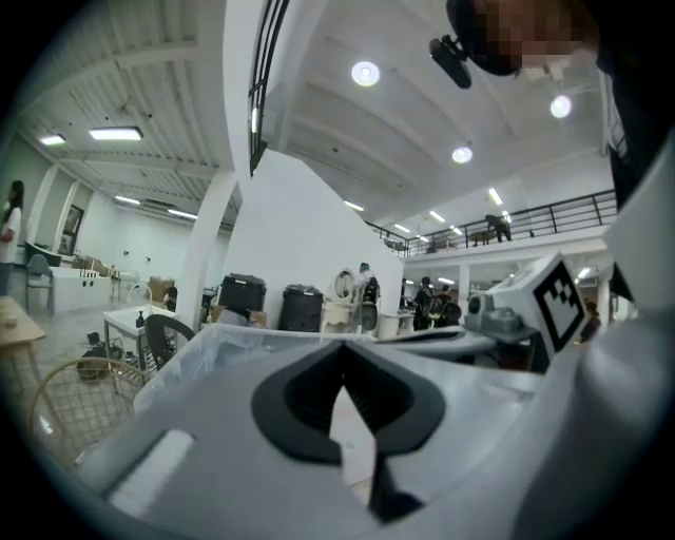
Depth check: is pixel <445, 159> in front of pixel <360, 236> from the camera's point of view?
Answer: No
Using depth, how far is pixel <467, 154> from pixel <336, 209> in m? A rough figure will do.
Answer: 3.8
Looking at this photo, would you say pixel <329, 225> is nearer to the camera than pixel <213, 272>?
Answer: Yes
